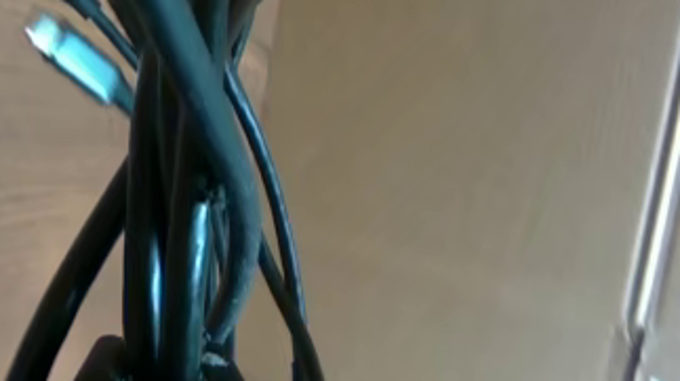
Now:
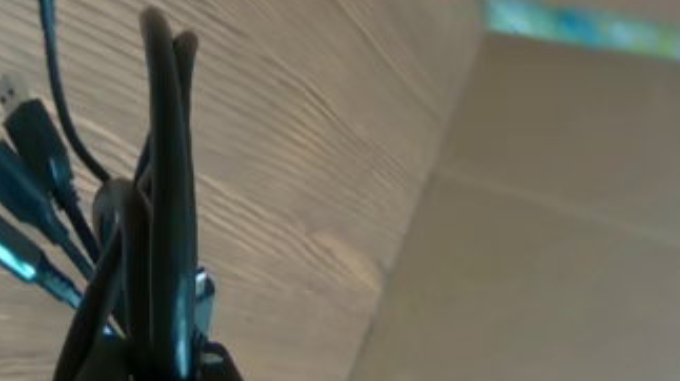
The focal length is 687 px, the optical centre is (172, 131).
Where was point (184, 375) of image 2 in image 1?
on the gripper
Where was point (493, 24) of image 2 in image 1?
out of view
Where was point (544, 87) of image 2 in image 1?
out of view
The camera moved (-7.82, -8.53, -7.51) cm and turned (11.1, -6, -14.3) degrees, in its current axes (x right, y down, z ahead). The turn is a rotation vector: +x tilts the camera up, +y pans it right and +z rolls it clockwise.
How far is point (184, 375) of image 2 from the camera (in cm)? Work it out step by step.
Match in image 1: it moves with the camera, so can't triangulate
Depth ≈ 9.0 cm
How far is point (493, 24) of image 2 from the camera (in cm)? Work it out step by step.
Match in image 1: out of view, so can't triangulate
Depth ≈ 95.6 cm
